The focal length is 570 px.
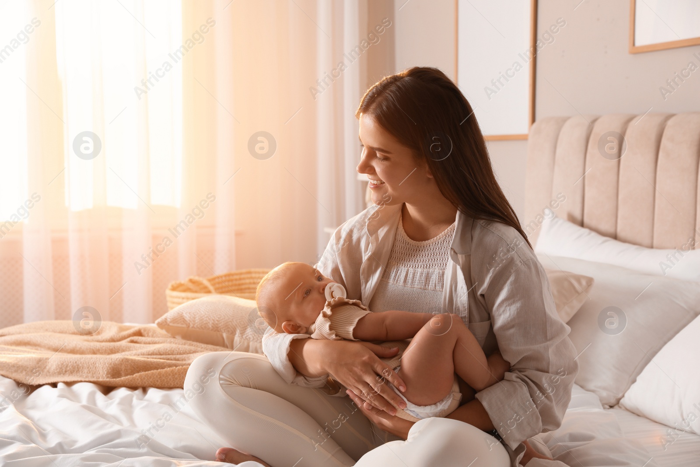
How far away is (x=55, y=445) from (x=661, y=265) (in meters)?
1.72

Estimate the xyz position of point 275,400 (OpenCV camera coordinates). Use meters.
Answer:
(-0.17, 0.37, 1.27)

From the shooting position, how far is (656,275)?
67.1 inches

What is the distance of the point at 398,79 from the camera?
4.17 ft

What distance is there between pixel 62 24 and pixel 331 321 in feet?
8.98

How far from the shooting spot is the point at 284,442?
1.24 m

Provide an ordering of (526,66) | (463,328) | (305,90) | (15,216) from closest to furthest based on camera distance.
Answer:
(463,328) < (526,66) < (15,216) < (305,90)

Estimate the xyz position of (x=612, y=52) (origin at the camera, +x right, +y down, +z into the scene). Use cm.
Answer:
(99, -68, 216)

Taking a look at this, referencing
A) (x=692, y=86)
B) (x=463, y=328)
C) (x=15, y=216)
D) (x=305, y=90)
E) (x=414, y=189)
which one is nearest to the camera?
(x=463, y=328)

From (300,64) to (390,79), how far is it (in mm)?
2538

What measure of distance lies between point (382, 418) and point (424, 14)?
271 cm

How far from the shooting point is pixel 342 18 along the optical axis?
364 centimetres

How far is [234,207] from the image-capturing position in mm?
3582

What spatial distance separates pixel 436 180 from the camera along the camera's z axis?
1.25 metres

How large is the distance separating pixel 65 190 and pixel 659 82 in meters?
2.94

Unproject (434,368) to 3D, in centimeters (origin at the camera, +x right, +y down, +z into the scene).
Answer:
(16, 25, 108)

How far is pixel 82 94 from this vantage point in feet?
10.4

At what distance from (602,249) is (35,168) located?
9.31 ft

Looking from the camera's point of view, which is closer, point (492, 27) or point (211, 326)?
point (211, 326)

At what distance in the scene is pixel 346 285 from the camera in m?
1.42

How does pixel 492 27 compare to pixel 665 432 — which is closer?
pixel 665 432

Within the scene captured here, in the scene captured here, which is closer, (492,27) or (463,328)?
(463,328)

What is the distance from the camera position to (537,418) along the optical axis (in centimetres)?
114
